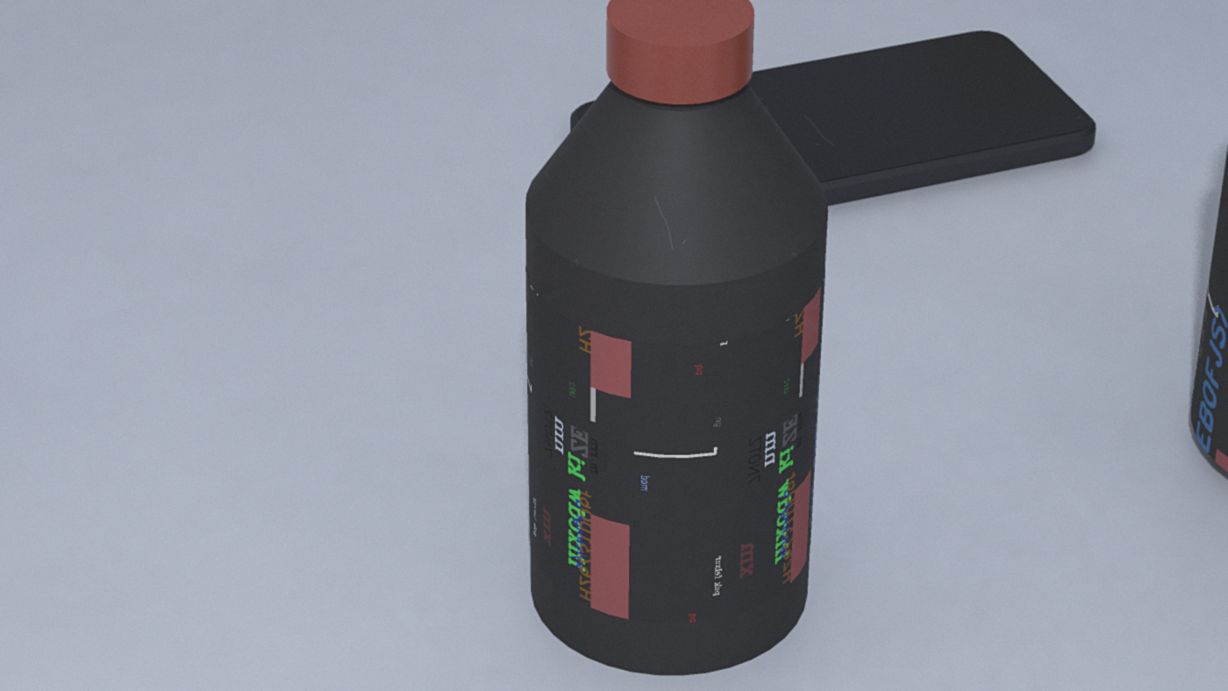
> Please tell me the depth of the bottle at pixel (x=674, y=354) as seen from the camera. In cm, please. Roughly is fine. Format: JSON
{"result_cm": 60}
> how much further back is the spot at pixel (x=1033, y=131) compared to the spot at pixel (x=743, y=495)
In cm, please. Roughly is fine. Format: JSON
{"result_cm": 21}
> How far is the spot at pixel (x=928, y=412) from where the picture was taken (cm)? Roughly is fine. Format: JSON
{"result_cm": 73}
